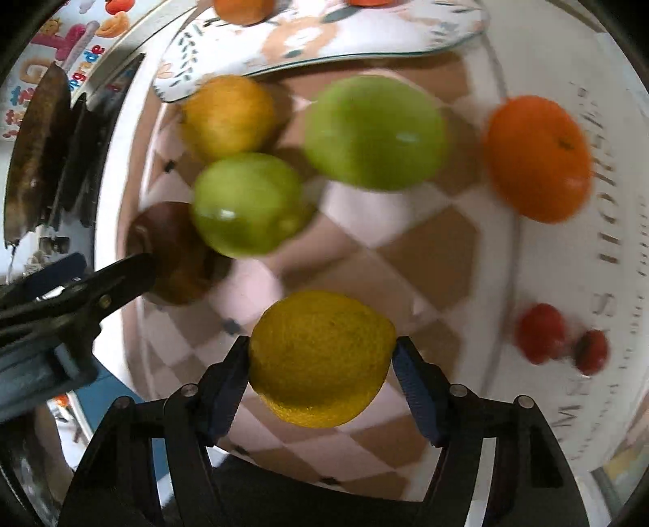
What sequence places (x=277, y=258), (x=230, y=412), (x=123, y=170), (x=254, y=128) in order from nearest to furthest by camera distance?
1. (x=230, y=412)
2. (x=254, y=128)
3. (x=277, y=258)
4. (x=123, y=170)

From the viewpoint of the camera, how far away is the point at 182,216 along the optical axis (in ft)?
0.369

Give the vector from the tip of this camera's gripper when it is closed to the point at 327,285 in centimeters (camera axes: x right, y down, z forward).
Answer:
(0.1, -3.1, 1.0)

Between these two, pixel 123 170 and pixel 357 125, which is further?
pixel 123 170

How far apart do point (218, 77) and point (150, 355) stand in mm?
242

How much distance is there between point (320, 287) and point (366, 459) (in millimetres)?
129

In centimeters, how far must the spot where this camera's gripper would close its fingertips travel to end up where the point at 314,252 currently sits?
5.1

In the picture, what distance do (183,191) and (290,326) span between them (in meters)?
0.150

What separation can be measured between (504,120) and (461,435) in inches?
4.67

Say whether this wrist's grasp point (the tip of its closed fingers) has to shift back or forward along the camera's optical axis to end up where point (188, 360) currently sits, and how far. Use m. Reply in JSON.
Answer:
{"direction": "forward", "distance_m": 0.050}

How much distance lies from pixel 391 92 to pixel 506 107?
0.180ft

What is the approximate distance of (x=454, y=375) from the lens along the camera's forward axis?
0.402 ft

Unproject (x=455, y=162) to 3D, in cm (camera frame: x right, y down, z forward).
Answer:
(7.2, -6.2, 11.3)

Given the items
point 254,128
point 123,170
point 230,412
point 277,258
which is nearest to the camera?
point 230,412

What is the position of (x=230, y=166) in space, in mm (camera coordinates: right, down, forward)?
(-42, -48, 99)

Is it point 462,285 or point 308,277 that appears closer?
point 462,285

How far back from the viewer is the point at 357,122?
80 millimetres

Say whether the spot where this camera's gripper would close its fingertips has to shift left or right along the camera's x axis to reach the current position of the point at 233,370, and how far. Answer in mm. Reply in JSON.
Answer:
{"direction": "left", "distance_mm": 33}

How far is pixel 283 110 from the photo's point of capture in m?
0.138

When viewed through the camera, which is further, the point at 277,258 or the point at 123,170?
the point at 123,170

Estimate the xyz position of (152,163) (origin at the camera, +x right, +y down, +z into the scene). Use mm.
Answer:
(-161, -105, 178)

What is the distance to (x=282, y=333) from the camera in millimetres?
86

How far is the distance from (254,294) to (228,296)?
0.068ft

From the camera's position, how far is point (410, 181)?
0.310 feet

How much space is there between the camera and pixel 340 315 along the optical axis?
0.089 metres

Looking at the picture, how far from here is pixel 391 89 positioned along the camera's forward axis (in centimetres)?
7.8

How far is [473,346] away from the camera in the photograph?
118mm
